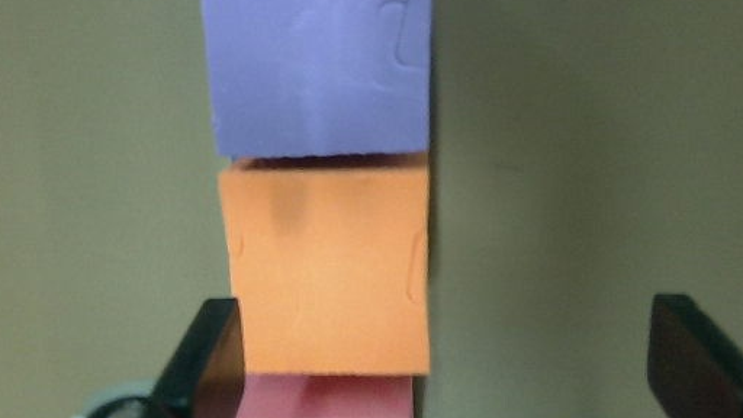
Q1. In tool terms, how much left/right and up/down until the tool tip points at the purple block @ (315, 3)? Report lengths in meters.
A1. 0.030 metres left, 0.071 metres up

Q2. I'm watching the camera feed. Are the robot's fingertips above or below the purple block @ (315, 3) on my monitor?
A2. below

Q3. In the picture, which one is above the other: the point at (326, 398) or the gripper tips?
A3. the gripper tips

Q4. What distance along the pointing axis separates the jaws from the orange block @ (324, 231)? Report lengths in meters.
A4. 0.017 metres

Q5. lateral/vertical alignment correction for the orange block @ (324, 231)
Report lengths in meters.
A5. 0.030 metres left, 0.014 metres up

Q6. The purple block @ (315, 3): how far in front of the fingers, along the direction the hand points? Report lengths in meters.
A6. 0.012 metres

